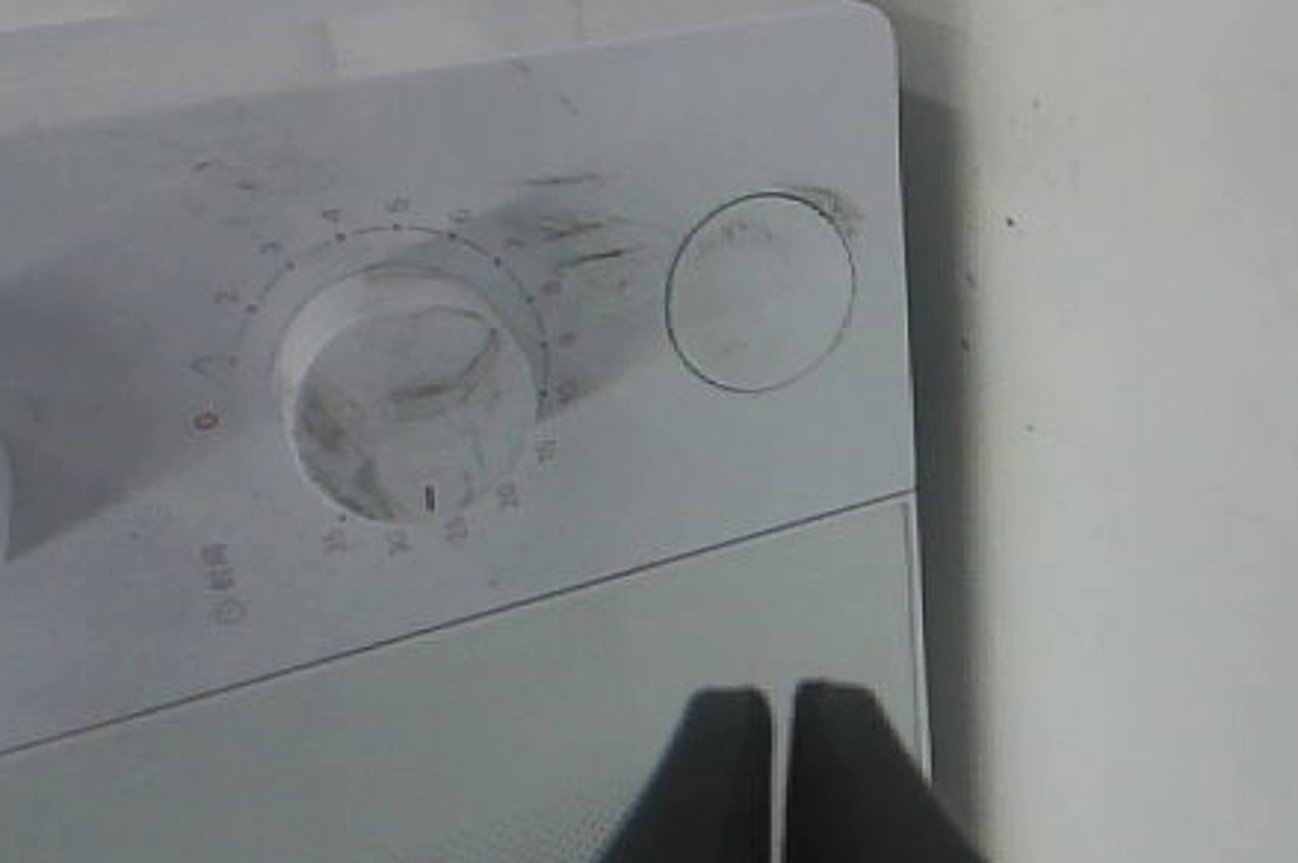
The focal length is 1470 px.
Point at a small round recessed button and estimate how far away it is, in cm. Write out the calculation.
Pixel: (761, 291)
Edges: (761, 196), (761, 391)
Span in the image = 391 - 196 = 195 px
Physical span ≈ 3.5 cm
Depth = focal length * physical span / span in the image = 1470 * 3.5 / 195 = 26.4 cm
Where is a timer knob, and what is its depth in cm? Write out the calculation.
Pixel: (406, 382)
Edges: (349, 279), (463, 507)
Span in the image = sqrt((463 - 349)^2 + (507 - 279)^2) = 255 px
Physical span ≈ 3.8 cm
Depth = focal length * physical span / span in the image = 1470 * 3.8 / 255 = 21.9 cm
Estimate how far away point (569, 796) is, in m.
0.275
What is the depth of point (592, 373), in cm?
24.6
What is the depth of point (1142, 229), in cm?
22.5
